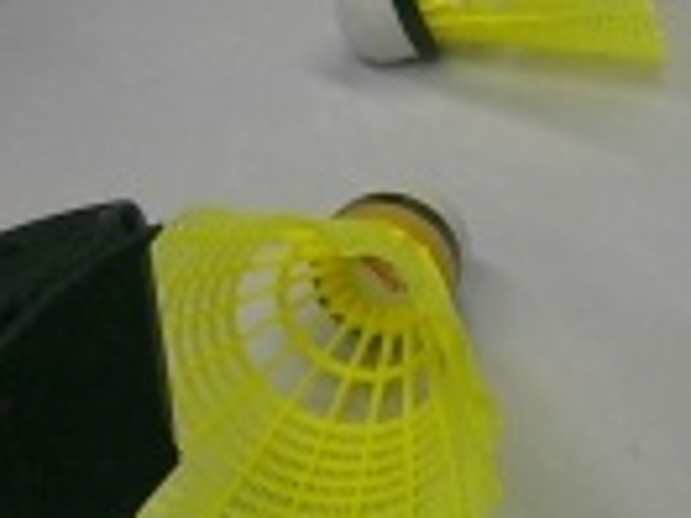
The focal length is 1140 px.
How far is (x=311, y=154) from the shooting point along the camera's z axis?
0.890 ft

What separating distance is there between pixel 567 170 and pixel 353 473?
9.6 centimetres

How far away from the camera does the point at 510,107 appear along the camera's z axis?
0.904ft

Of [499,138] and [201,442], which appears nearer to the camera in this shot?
[201,442]

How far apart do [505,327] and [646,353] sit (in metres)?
0.028

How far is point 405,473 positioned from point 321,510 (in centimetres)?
1.4

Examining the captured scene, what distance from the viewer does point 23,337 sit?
0.074m

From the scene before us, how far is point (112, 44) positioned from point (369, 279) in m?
0.150

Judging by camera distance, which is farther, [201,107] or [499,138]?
[201,107]

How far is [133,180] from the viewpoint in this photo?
0.274 meters

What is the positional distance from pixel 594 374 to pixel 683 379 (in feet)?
0.053

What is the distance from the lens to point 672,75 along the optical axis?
27.7 centimetres

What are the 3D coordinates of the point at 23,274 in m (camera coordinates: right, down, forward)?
(-0.020, 0.001, 0.079)

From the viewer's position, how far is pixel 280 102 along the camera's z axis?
291mm

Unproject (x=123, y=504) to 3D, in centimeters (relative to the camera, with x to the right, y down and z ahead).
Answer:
(-1.5, 1.7, 8.6)

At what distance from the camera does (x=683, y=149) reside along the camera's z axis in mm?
251

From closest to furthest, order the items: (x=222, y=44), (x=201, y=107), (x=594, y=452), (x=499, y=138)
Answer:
(x=594, y=452) → (x=499, y=138) → (x=201, y=107) → (x=222, y=44)

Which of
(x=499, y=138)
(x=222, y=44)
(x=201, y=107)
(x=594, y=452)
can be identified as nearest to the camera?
(x=594, y=452)

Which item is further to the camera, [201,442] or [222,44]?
[222,44]

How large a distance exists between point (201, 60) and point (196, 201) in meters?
0.064

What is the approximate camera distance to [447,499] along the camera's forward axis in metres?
0.175

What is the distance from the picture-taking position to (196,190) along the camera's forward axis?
0.876 feet

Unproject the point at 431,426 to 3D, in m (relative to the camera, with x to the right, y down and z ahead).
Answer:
(0.014, 0.027, 0.188)
